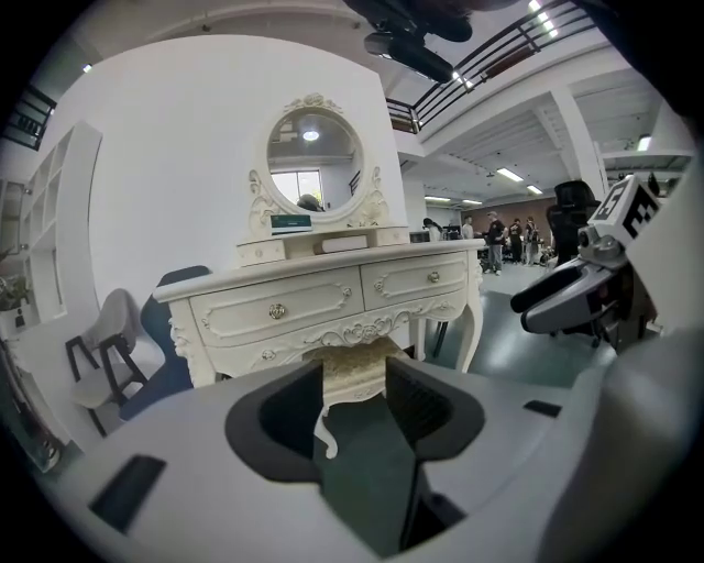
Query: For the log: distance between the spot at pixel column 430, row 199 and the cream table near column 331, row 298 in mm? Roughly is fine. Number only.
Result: 4791
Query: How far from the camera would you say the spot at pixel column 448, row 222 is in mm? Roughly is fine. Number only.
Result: 4245
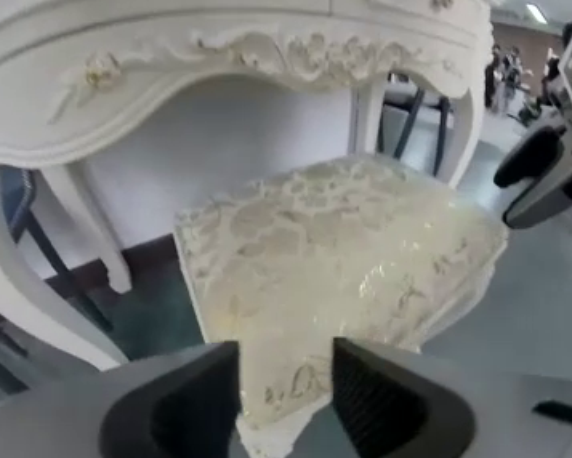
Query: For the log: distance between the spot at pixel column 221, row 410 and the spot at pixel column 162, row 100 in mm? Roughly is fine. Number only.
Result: 239
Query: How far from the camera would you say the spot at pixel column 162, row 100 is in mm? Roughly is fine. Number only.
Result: 194
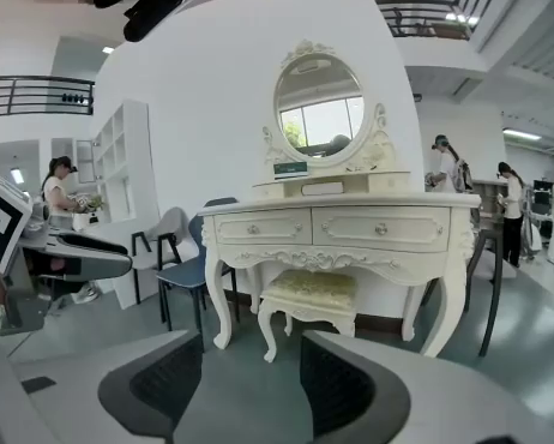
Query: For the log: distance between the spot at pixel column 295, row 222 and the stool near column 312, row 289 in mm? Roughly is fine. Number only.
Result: 263
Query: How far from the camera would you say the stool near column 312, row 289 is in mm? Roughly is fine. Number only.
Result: 637
